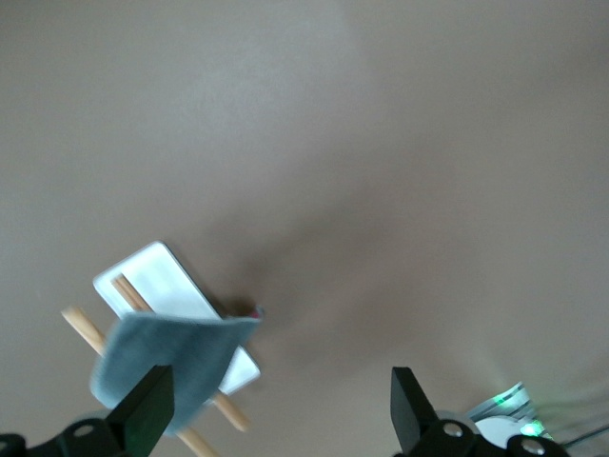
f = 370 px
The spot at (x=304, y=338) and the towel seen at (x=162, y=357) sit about 8.5 inches from each other.
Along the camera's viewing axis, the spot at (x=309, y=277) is 20.4 inches out.
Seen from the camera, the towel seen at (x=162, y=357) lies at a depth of 15.2 inches.
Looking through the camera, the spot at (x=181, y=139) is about 17.7 inches away.
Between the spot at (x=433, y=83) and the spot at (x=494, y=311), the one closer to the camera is the spot at (x=433, y=83).
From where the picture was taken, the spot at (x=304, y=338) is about 21.2 inches away.
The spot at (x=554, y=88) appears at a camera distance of 19.6 inches.
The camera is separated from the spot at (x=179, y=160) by 18.0 inches.
